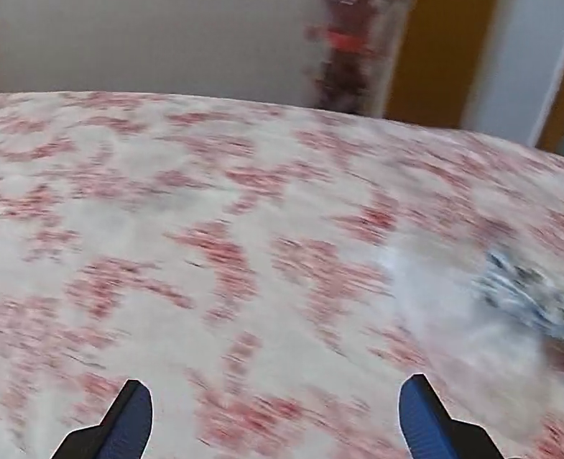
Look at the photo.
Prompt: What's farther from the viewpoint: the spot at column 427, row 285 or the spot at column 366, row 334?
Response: The spot at column 427, row 285

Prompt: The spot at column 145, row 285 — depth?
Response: 208 millimeters

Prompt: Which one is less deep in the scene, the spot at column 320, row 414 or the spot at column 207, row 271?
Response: The spot at column 320, row 414

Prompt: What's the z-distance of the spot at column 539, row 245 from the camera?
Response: 288 millimeters

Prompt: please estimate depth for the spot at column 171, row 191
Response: 274 millimeters

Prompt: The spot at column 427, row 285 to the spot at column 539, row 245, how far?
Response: 123 millimeters

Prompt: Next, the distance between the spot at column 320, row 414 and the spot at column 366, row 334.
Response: 50 millimeters

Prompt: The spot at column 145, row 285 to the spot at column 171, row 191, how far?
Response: 83 millimeters

